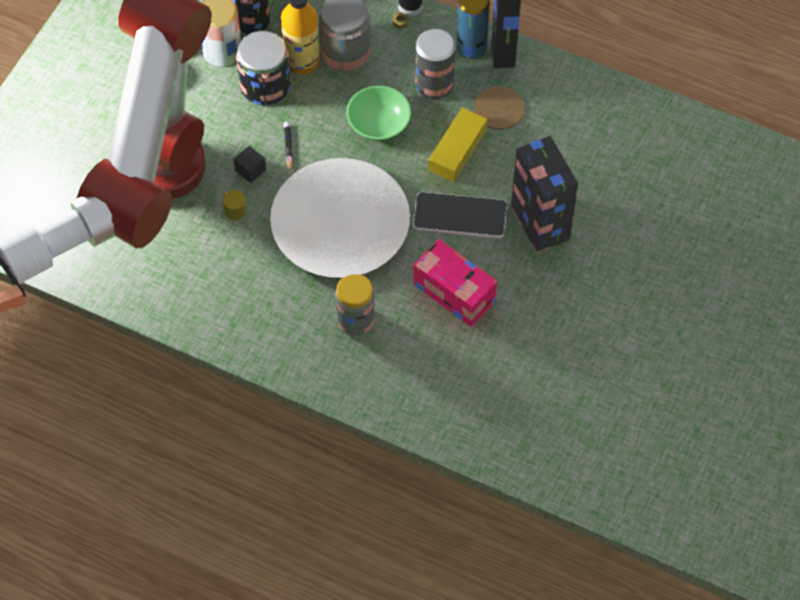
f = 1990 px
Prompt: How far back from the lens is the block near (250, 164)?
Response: Relative to the camera, the block near (250, 164) sits at a depth of 3.33 metres.

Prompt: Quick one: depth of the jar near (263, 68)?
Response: Seen from the camera, the jar near (263, 68) lies at a depth of 3.34 metres.

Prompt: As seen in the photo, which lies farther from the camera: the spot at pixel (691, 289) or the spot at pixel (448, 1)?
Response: Of the pair the spot at pixel (691, 289) and the spot at pixel (448, 1), the one farther out is the spot at pixel (448, 1).

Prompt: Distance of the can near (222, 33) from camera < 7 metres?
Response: yes

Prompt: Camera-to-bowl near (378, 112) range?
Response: In camera coordinates, the bowl near (378, 112) has a depth of 3.42 metres.

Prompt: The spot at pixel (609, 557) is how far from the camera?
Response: The camera is separated from the spot at pixel (609, 557) by 3.67 metres.

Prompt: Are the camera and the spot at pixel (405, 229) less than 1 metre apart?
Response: no

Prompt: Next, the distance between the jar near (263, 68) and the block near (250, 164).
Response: Straight-line distance, the jar near (263, 68) to the block near (250, 164): 0.16 metres.

